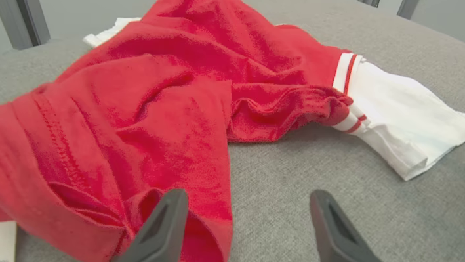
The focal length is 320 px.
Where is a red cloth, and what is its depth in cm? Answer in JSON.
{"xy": [204, 79], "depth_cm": 23.7}
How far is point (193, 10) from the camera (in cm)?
28.0
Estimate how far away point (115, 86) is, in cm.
18.0
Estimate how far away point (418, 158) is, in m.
0.216
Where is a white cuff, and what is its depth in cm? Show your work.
Position in the image: (414, 116)
Edges: (334, 84), (447, 152)
Span in pixels = √((447 − 334)² + (152 − 84)²) = 132 px
Actual span ≈ 10.1 cm
Distance from the camera = focal length × actual span / span in pixels = 320 × 10.1 / 132 = 24.5 cm
